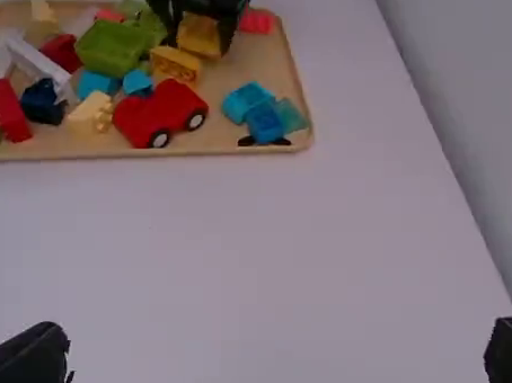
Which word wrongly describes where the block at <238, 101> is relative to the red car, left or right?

Left

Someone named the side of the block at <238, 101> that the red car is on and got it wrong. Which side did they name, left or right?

Right

